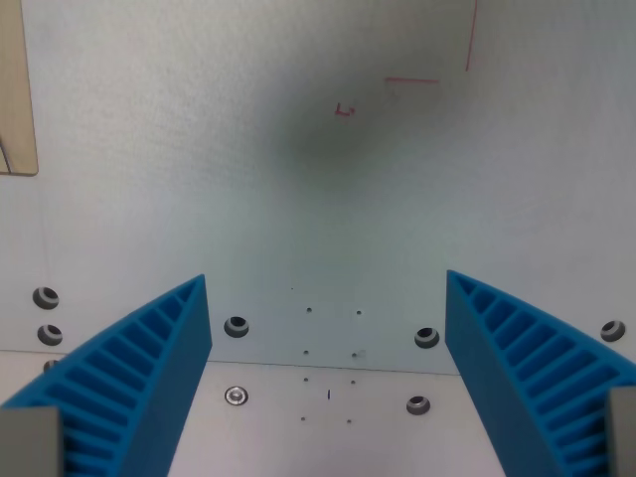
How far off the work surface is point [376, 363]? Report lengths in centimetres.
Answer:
It's 0.0 cm up.
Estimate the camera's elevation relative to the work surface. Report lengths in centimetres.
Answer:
It's 37.6 cm up.
